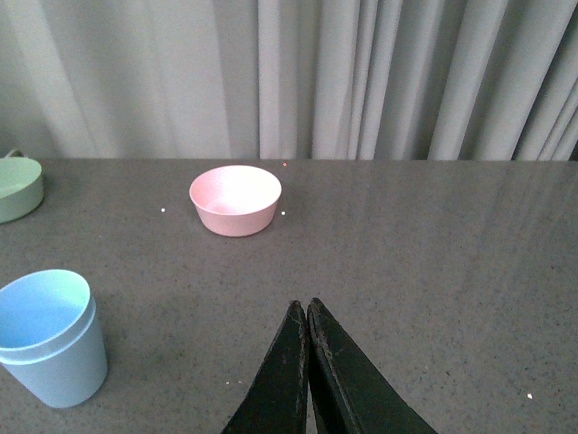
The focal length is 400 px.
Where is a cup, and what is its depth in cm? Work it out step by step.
Pixel: (37, 326)
Edge pixels: (6, 286), (102, 382)
Apparent span = √((102 − 6)² + (382 − 286)²) = 136 px
True span ≈ 11.2 cm
Depth = focal length × true span ÷ apparent span = 400 × 11.2 ÷ 136 = 32.9 cm
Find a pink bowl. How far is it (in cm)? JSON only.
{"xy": [235, 198], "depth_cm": 57.9}
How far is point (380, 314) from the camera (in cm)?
41.3
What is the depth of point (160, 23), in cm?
56.3
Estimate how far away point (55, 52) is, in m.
0.58
